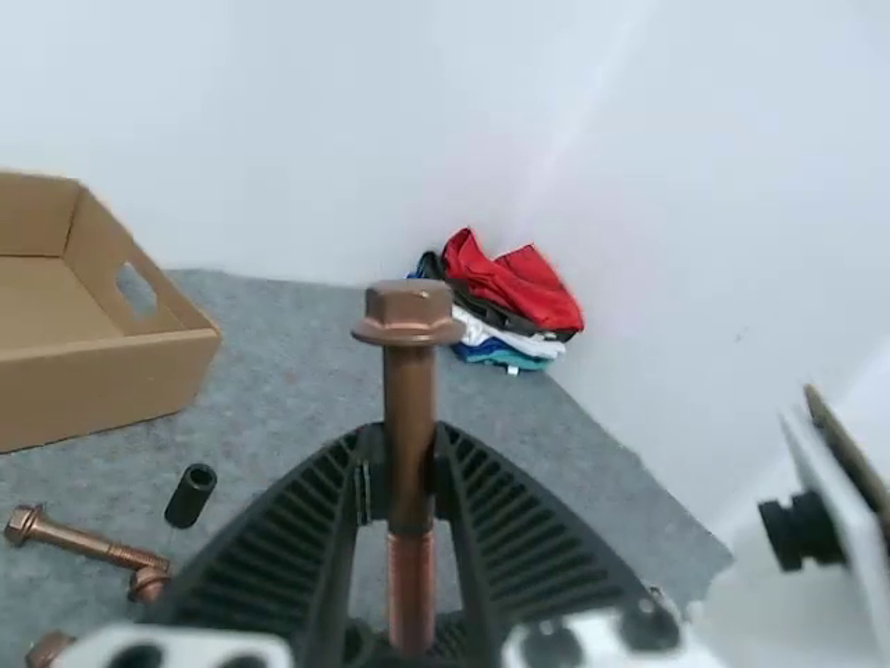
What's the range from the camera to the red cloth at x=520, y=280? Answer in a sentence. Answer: It's roughly 79.7 cm from the lens.
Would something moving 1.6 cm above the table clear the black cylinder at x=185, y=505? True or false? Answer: false
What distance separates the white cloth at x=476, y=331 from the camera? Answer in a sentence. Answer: Its depth is about 69.8 cm.
